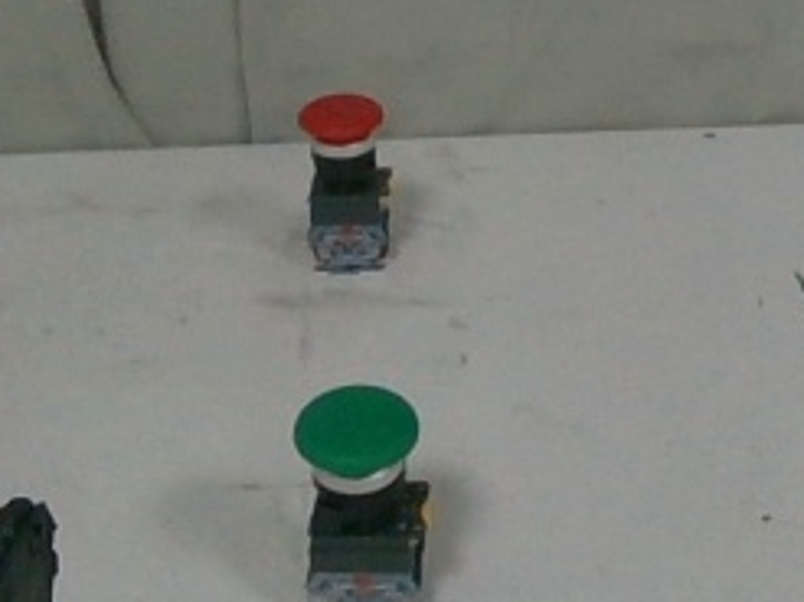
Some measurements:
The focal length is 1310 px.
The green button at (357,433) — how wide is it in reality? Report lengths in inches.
Around 1.5in.
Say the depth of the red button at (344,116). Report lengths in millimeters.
Around 580mm.
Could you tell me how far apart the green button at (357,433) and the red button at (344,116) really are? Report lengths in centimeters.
Around 21.1cm.
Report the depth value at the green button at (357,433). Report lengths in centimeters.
Around 40.1cm.
